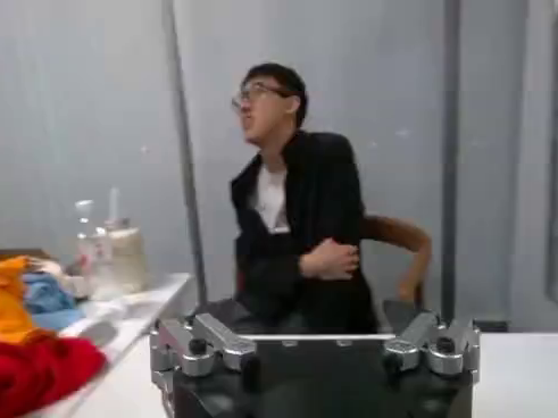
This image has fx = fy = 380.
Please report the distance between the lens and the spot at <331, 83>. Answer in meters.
1.73 m
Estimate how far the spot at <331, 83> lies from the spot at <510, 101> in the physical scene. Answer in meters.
0.80 m
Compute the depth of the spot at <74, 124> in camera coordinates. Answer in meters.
1.94 m
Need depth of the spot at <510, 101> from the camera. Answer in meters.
1.63 m
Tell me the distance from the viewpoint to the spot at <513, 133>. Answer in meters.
1.66 m
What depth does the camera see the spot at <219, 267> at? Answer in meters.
1.99 m
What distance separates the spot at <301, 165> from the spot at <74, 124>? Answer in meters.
1.44 m
